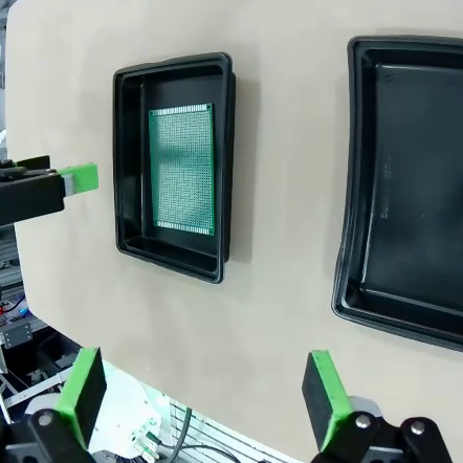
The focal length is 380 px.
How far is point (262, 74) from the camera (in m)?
0.275
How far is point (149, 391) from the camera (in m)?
0.706
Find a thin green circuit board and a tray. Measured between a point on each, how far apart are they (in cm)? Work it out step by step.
Thin green circuit board: at (181, 129), depth ≈ 34.0 cm
Tray: at (435, 269), depth ≈ 22.5 cm
Difference in the image plane ≈ 22.1 cm
Depth difference = 34.0 - 22.5 = 11.5 cm
Total distance = √(difference in the image plane² + depth difference²) = √(22.1² + 11.5²) = 24.9 cm
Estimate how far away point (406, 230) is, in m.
0.233
